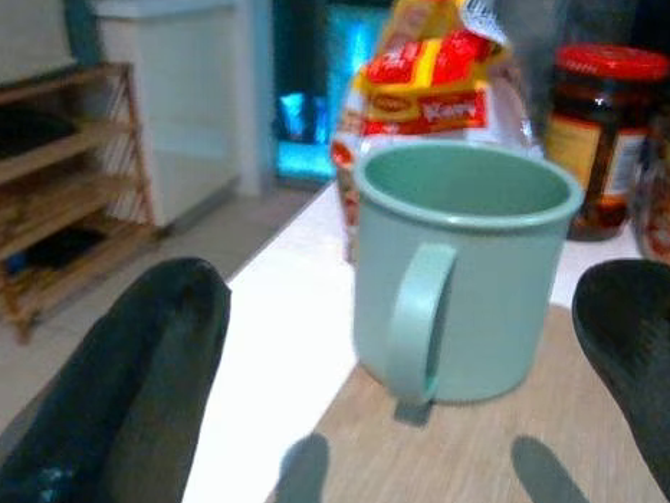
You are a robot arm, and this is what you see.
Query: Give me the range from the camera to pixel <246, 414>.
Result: The depth is 215 millimeters.
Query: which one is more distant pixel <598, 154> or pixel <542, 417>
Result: Pixel <598, 154>.
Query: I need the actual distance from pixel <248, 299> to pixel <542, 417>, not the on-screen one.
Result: About 144 millimeters apart.
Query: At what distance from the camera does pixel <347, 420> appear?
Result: I'd estimate 210 millimeters.
